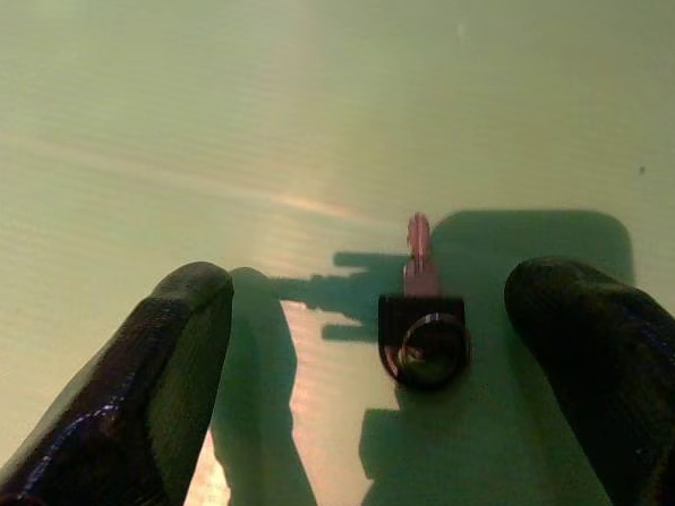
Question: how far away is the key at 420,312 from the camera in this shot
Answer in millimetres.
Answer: Roughly 96 millimetres from the viewpoint.

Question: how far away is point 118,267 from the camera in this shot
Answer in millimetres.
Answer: Roughly 118 millimetres from the viewpoint.

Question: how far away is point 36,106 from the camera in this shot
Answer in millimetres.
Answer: Roughly 135 millimetres from the viewpoint.

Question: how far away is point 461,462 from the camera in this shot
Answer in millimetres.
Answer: Roughly 94 millimetres from the viewpoint.

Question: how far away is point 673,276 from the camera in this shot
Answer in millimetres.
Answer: Roughly 108 millimetres from the viewpoint.

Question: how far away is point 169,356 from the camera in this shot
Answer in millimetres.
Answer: Roughly 66 millimetres from the viewpoint.

